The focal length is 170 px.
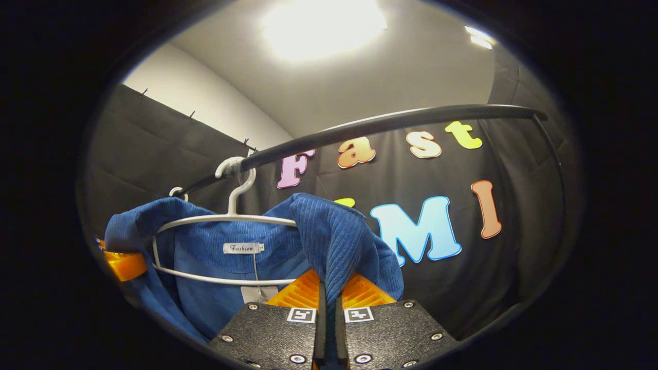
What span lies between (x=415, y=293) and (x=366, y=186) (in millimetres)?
572

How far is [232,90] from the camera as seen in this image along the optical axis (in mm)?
1622

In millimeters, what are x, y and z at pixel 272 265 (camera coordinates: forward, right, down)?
(164, -67, 101)

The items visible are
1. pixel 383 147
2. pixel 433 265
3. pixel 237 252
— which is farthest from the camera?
pixel 383 147

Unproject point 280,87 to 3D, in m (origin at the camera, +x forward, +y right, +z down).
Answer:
(1.733, -0.655, -1.530)

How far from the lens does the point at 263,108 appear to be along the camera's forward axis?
6.829 ft

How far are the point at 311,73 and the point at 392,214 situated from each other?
2014 mm

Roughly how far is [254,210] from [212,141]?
28.63 inches

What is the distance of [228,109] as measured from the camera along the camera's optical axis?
1627mm

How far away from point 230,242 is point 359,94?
2334mm

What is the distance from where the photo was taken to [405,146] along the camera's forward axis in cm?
78.4

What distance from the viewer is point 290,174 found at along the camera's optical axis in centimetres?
98.4

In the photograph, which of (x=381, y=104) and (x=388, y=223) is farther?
(x=381, y=104)

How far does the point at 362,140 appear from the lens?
3.049 ft

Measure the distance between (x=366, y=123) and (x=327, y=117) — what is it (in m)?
2.491

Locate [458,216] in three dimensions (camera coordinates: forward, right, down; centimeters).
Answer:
(50.0, 50.7, 12.4)

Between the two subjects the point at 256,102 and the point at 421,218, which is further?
the point at 256,102

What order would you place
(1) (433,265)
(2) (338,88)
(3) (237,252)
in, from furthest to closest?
(2) (338,88) → (1) (433,265) → (3) (237,252)

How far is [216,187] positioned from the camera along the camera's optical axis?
0.917 meters

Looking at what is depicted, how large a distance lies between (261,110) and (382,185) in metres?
2.317

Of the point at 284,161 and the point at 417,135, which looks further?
the point at 284,161

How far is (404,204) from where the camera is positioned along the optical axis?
62.6 cm

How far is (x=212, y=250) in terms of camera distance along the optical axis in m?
0.150
